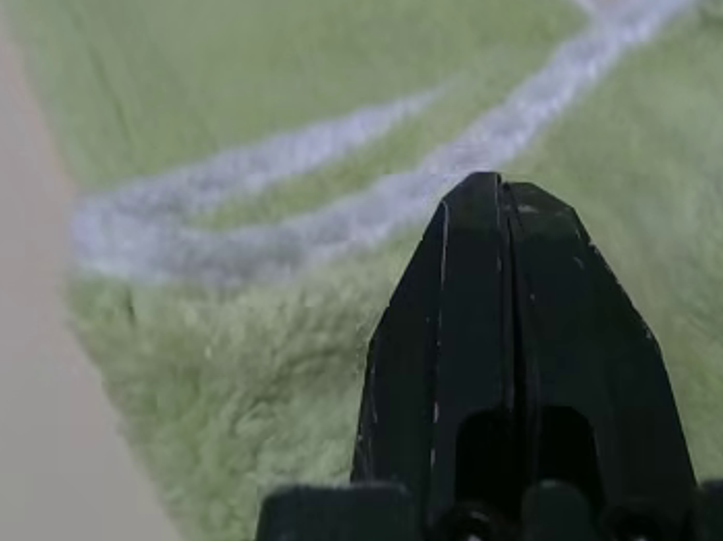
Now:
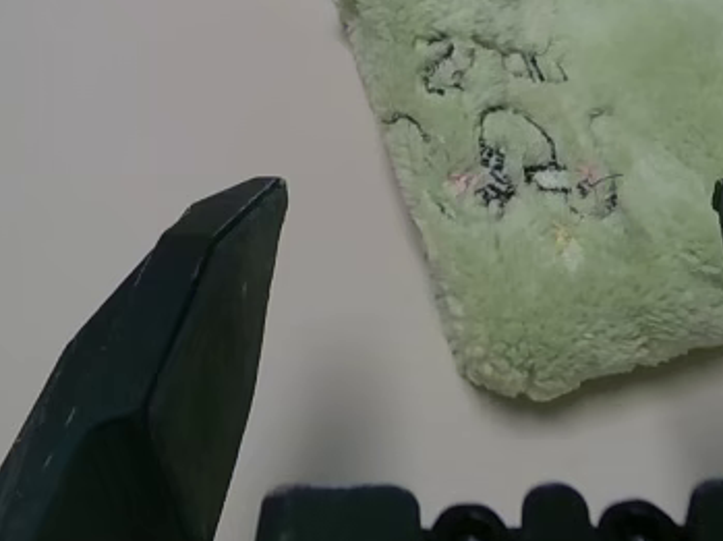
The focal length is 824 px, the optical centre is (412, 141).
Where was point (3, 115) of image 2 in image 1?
out of view
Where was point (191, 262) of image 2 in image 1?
on the gripper
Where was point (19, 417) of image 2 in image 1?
out of view
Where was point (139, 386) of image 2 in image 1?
on the gripper
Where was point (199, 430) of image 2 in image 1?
on the gripper
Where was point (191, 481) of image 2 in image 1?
on the gripper
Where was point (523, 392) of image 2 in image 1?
out of view
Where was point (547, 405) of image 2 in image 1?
out of view
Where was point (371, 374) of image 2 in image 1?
out of view
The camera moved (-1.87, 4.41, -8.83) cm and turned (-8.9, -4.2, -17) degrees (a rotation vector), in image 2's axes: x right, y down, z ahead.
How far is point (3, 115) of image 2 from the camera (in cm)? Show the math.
Same point in image 1: out of view, so can't triangulate
Depth ≈ 19.1 cm
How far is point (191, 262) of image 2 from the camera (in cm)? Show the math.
Same point in image 1: it moves with the camera, so can't triangulate
Depth ≈ 9.4 cm
